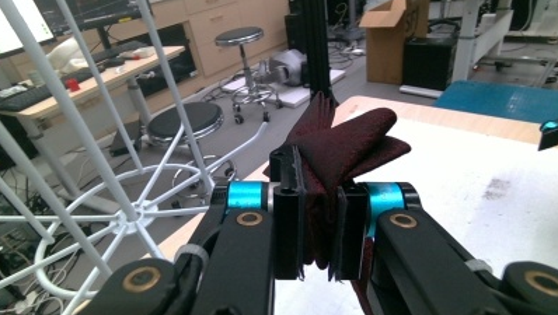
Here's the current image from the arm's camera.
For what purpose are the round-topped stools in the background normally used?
Sitting on.
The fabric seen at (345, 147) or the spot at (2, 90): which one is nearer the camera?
The fabric seen at (345, 147)
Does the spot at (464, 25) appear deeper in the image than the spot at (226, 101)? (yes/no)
No
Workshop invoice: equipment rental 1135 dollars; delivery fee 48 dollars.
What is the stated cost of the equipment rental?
1135 dollars.
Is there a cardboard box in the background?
Yes, there is a cardboard box in the background.
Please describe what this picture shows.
A black robotic gripper with bright blue parts holds a bunched piece of dark red fabric above a light-coloured table in a cluttered workspace.
